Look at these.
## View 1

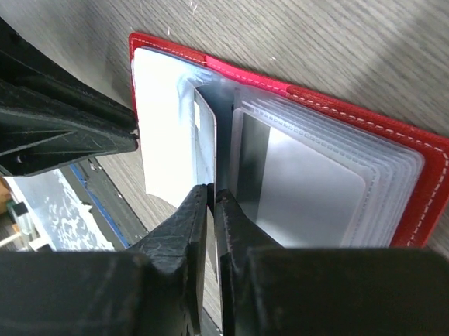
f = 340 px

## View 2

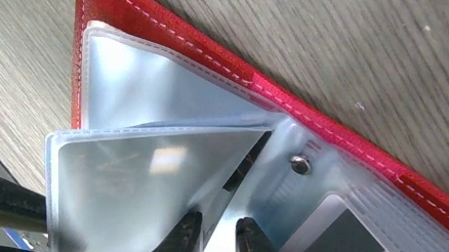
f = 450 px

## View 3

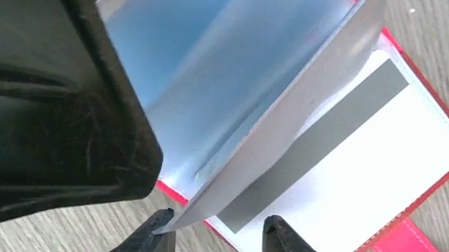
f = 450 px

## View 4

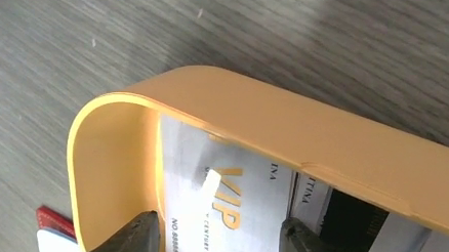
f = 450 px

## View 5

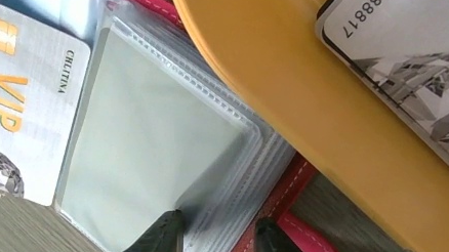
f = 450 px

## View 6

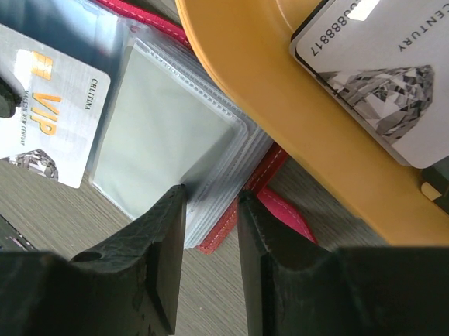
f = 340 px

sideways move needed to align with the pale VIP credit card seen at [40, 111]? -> The left/right displacement of the pale VIP credit card seen at [40, 111] relative to the tool tip is 8 cm to the left.
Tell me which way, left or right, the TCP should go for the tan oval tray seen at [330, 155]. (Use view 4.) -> With the gripper as reference, the tan oval tray seen at [330, 155] sits to the right.
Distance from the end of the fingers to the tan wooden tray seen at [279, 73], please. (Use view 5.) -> The tan wooden tray seen at [279, 73] is located 7 cm from the end effector's fingertips.
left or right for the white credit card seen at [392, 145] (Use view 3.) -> The white credit card seen at [392, 145] is positioned to the gripper's right.
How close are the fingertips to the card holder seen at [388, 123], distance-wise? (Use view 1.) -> The Euclidean distance from the gripper fingertips to the card holder seen at [388, 123] is 8 cm.
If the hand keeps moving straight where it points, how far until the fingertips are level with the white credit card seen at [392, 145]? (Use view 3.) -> The forward offset of the white credit card seen at [392, 145] from the gripper's fingertips along the tool axis is 4 cm.
